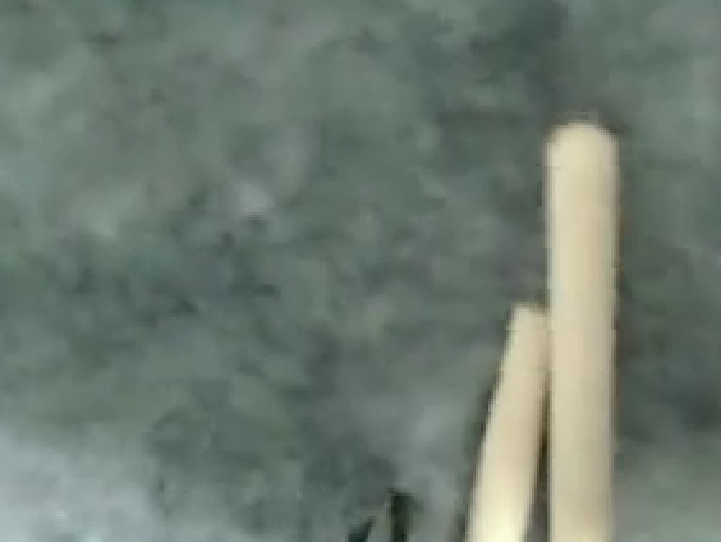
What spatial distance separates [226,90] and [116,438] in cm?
3.7

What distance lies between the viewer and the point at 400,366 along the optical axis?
0.11 meters

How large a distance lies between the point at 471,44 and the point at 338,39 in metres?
0.01

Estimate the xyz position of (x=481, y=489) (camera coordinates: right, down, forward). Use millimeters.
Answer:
(12, 22, 116)

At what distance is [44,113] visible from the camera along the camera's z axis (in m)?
0.11

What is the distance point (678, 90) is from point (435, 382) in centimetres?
3.6

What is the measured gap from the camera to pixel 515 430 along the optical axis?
11.3cm

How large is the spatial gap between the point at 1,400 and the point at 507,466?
0.165 feet

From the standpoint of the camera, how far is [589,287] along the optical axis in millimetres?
107

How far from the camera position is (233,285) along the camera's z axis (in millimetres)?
113

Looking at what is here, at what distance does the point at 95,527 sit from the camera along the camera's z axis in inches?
4.83

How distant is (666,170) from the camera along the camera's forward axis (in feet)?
0.34

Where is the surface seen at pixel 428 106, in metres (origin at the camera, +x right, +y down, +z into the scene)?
(0.006, -0.015, 0.106)

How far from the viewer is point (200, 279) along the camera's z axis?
0.372ft

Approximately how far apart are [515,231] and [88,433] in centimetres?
4.7

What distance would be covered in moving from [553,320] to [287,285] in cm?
2.6

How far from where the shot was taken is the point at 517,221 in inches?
4.24

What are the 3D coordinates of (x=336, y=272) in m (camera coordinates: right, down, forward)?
(-0.002, 0.000, 0.111)
